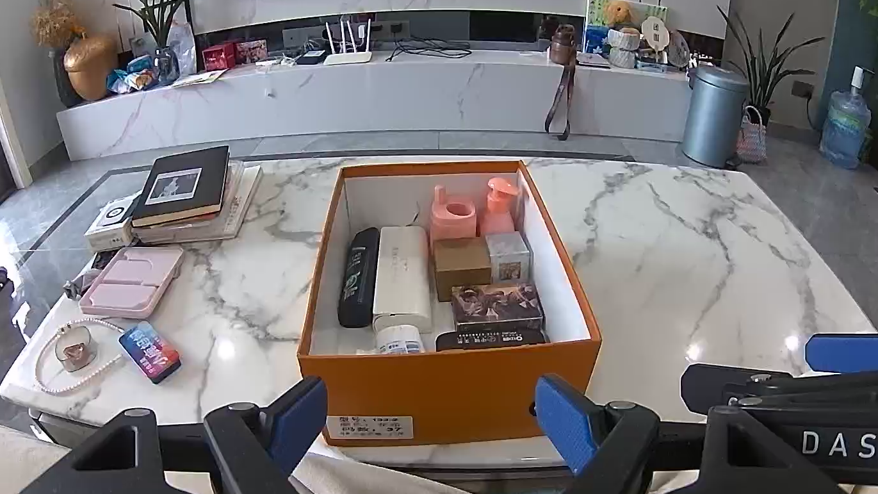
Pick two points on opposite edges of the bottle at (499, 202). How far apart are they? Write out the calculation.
Real size ≈ 6.4 cm
Endpoints: (496, 232), (503, 178)
Size in pixels = √((503 − 496)² + (232 − 178)²) = 54 px
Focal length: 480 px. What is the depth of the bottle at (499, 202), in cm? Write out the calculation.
Depth = focal length × real size / size in pixels = 480 × 6.4 / 54 = 56.9 cm
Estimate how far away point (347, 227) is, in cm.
56.2
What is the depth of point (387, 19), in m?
1.90
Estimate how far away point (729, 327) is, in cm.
47.1
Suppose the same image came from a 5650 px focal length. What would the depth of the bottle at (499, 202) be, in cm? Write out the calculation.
Depth = focal length × real size / size in pixels = 5650 × 6.4 / 54 = 669.6 cm
